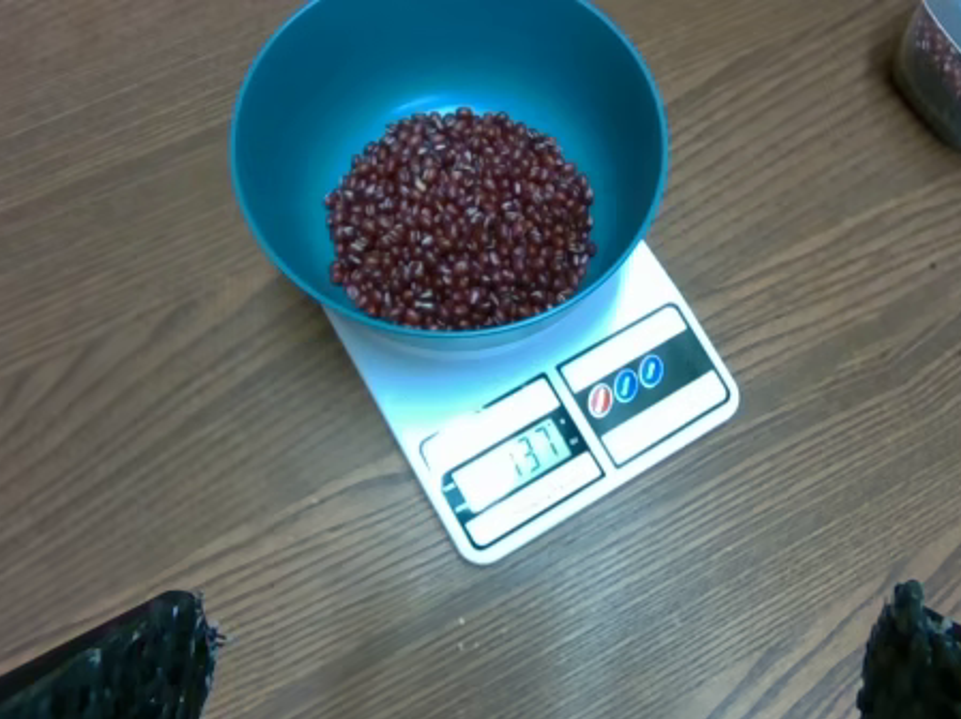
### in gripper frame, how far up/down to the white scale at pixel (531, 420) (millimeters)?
down 83 mm

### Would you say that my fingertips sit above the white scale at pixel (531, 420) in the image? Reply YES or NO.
NO

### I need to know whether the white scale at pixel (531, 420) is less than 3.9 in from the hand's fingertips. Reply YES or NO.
NO

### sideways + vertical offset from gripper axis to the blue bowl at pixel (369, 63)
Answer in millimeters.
left 82 mm, up 66 mm

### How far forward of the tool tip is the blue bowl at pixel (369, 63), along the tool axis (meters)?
approximately 0.276 m

